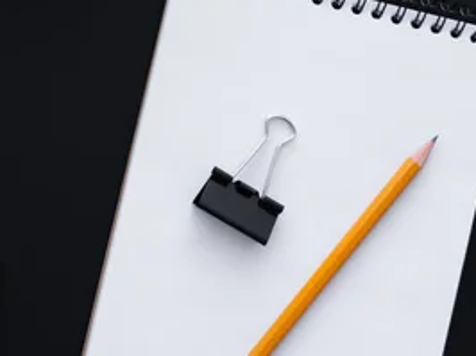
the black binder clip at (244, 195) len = 2 in
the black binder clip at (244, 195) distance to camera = 23 in
